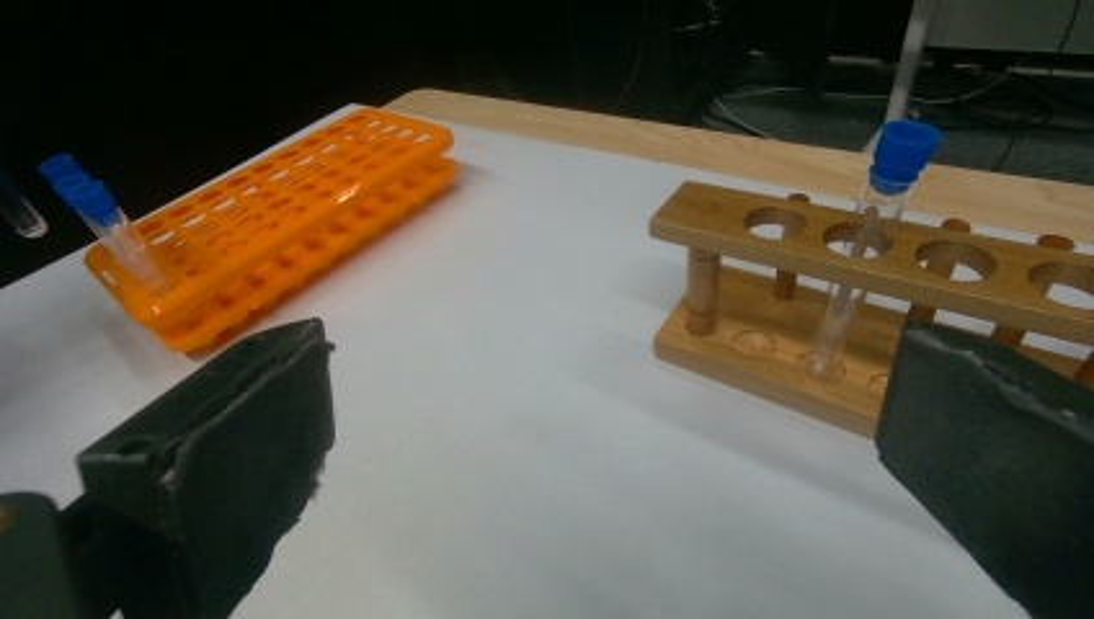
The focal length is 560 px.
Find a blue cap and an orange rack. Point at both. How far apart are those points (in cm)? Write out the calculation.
Blue cap: pixel (909, 140), depth ≈ 17.7 cm
Orange rack: pixel (251, 235), depth ≈ 35.9 cm
Gap across the image ≈ 30.5 cm
Depth gap = 35.9 − 17.7 = 18.2 cm
Distance = √(gap across the image² + depth gap²) = √(30.5² + 18.2²) = 35.5 cm
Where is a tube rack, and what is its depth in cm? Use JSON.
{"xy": [734, 334], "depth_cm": 27.1}
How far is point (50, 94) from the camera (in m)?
0.82
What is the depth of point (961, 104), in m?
1.62
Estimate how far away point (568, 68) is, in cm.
158.7
